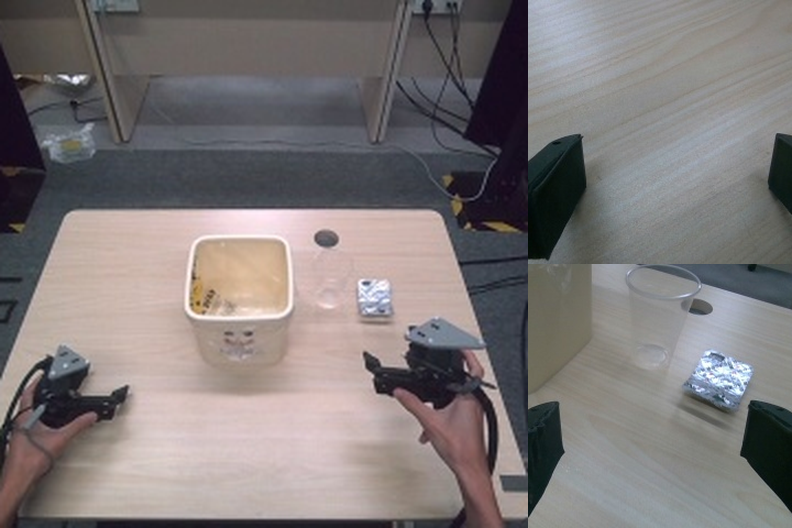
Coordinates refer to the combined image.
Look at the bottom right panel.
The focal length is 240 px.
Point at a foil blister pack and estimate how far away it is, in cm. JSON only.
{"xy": [718, 379], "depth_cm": 26.2}
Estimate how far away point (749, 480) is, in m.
0.205
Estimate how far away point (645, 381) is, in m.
0.269
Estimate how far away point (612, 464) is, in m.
0.207
